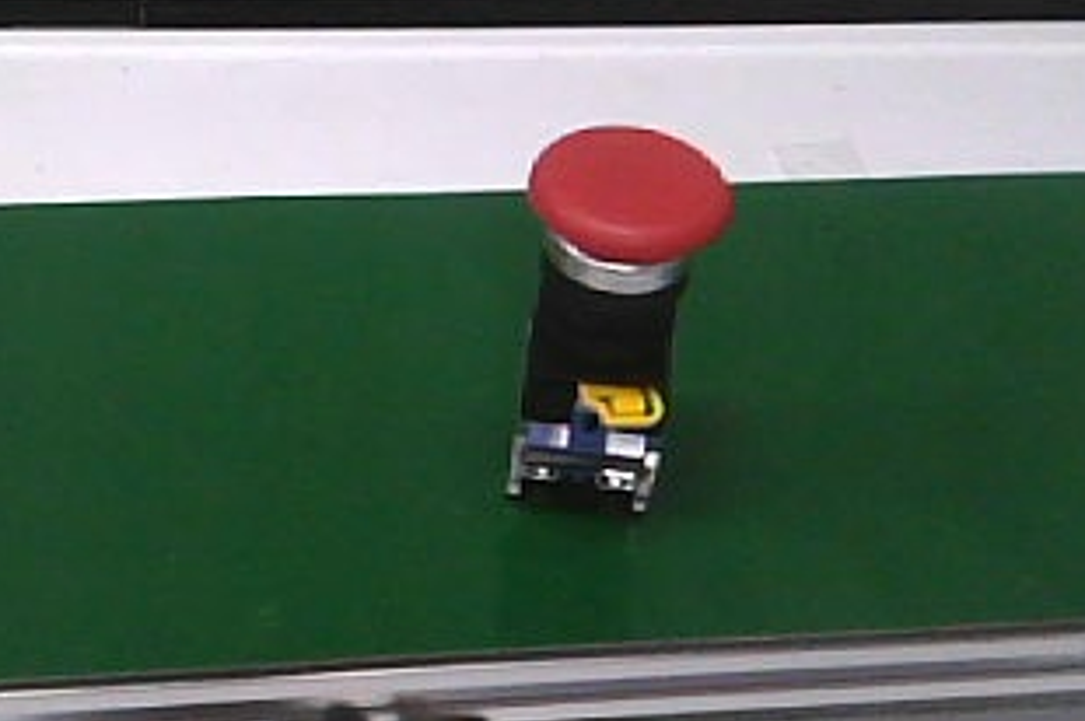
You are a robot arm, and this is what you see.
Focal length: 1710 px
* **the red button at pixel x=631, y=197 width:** 3.8cm
